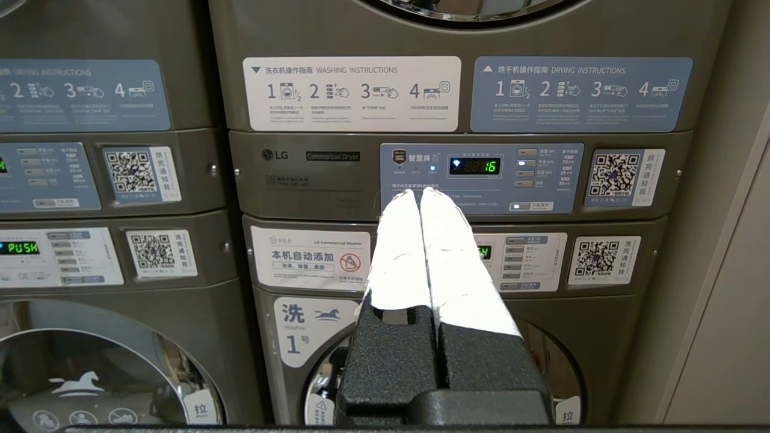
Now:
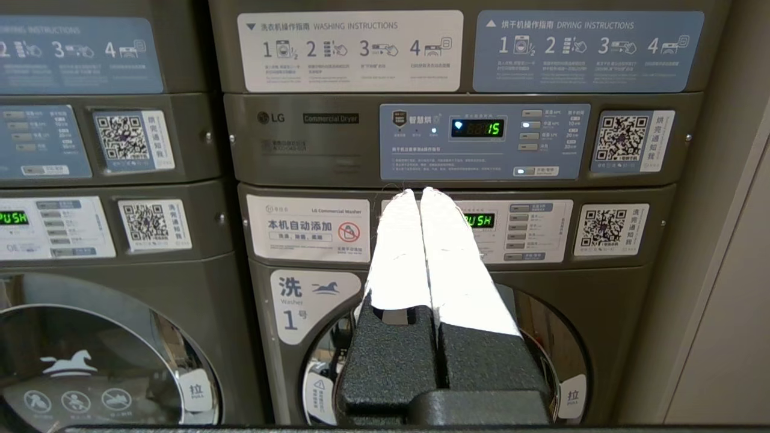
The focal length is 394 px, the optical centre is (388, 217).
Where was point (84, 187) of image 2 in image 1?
[93, 218]
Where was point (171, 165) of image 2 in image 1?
[177, 197]
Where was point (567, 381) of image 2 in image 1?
[562, 402]
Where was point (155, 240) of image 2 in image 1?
[162, 268]
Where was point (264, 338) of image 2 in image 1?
[267, 360]
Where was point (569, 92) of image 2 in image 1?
[563, 133]
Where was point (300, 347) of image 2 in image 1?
[302, 370]
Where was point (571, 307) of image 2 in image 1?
[566, 333]
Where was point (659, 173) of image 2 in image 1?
[650, 207]
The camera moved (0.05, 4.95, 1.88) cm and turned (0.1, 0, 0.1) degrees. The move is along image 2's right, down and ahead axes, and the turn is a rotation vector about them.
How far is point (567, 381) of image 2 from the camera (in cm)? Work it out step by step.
In image 1: (562, 402)
Lens distortion: small
With the camera's turn undone = (562, 402) rotated by (-0.1, 0, -0.1) degrees = (562, 403)
Parallax in y = 403 − 381 = 22 px
Pixels from centre = 403 − 217 = 186 px
Depth = (focal length × move down − pixels from centre × move ahead) / parallax = (394 × 4.95 − 186 × 1.88) / 22 = (1950.3 − 349.68) / 22 = 1600.62 / 22 = 72.8 cm
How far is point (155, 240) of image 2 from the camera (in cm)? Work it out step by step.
In image 1: (162, 268)
Lens distortion: small
With the camera's turn undone = (162, 268) rotated by (-0.1, 0, -0.1) degrees = (162, 269)
Parallax in y = 269 − 240 = 29 px
Pixels from centre = 269 − 217 = 52 px
Depth = (focal length × move down − pixels from centre × move ahead) / parallax = (394 × 4.95 − 52 × 1.88) / 29 = (1950.3 − 97.76) / 29 = 1852.54 / 29 = 63.9 cm
